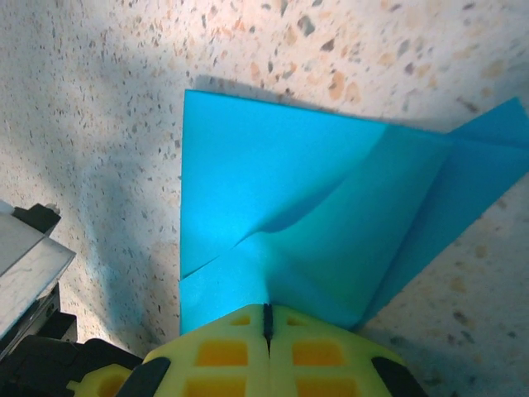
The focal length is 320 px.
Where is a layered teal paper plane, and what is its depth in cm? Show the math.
Position in the image: (315, 211)
Edge pixels: (351, 325), (356, 118)
Size in the image = sqrt((356 - 351)^2 + (325 - 118)^2) = 207 px
True size ≈ 4.8 cm
Distance = focal length * true size / size in the image = 320 * 4.8 / 207 = 7.4 cm
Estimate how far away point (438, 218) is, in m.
0.061
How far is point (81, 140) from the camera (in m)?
0.164
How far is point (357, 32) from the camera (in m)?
0.065
